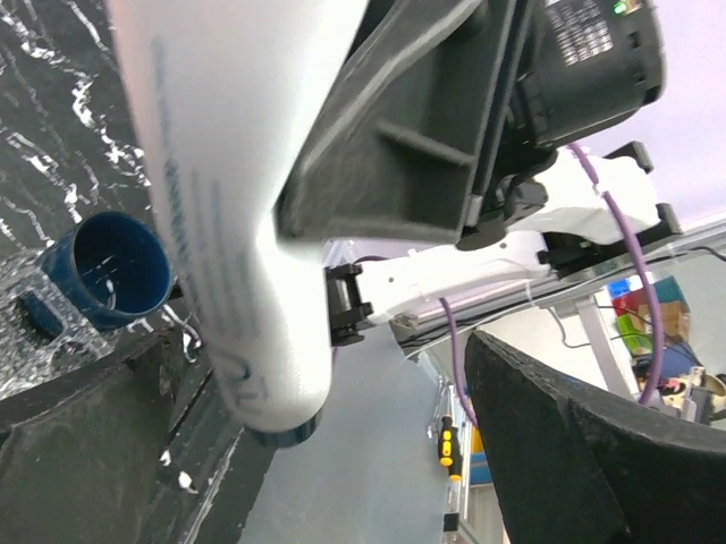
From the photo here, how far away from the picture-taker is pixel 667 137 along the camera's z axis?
0.676 metres

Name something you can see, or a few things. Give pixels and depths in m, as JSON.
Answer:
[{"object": "dark cap", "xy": [288, 436], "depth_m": 0.129}]

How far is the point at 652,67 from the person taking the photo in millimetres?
200

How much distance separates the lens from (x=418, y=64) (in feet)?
0.395

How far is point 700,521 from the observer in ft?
0.193

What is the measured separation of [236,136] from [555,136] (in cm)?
19.3

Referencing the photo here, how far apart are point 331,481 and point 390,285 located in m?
0.276

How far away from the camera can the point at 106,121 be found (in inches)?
20.24

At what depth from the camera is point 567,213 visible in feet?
1.195

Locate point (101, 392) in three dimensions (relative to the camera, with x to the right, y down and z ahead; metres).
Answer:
(-0.050, 0.023, 0.089)

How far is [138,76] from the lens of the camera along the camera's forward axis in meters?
0.062

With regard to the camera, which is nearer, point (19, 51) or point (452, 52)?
point (452, 52)

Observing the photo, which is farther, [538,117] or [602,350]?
[602,350]

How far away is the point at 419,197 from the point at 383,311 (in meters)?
0.404

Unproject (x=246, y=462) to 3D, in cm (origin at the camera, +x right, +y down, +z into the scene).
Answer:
(-12.5, 20.5, 51.4)

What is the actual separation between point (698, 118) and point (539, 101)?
0.585m

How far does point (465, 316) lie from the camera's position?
0.826 m
